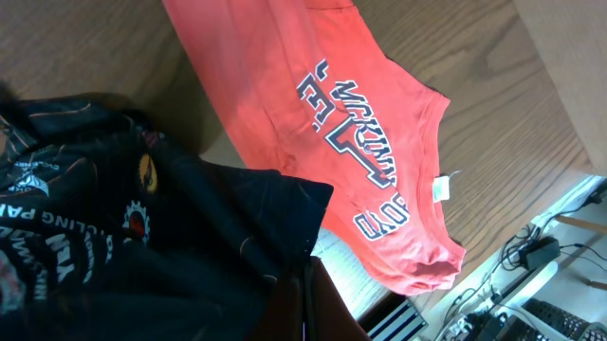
Measure the point at (x=146, y=72) to the point at (x=124, y=25), straight line. Give it in inches.
=> 2.0
Could you work out the distance between the point at (x=94, y=48) and the point at (x=313, y=38)? Give it in inches.
=> 8.9
The point at (x=466, y=135) or the point at (x=94, y=48), farther from camera?
=> point at (x=466, y=135)
is the point at (x=146, y=72) behind the point at (x=536, y=109) depth-wise
Reply YES or NO.
=> NO
How far from the camera would you say the point at (x=313, y=38) is? Give it in inches.
=> 13.2
